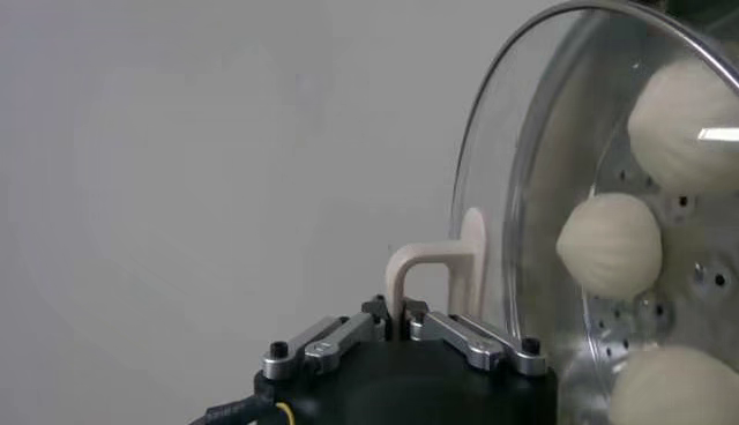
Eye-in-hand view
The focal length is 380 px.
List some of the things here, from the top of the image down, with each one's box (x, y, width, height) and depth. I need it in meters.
1. white steamed bun: [628, 58, 111, 137]; 0.188 m
2. white steamed bun: [557, 194, 106, 105]; 0.255 m
3. white steamed bun: [609, 346, 130, 79]; 0.190 m

